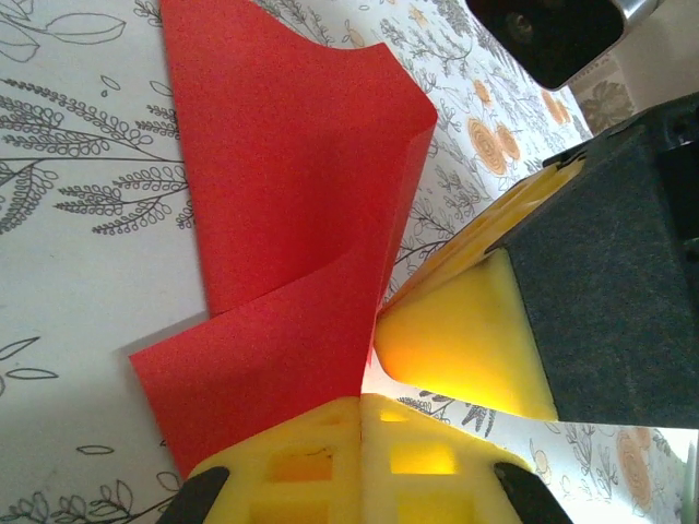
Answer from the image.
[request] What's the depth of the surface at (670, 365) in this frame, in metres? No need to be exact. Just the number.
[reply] 0.08
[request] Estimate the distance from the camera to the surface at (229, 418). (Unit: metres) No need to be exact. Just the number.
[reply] 0.09
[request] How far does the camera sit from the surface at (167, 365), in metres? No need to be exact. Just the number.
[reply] 0.09
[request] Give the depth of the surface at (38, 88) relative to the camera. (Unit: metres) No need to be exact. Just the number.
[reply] 0.09
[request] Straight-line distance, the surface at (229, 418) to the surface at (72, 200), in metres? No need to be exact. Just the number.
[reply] 0.06
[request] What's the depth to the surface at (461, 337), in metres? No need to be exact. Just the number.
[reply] 0.09
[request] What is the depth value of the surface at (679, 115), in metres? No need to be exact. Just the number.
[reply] 0.08
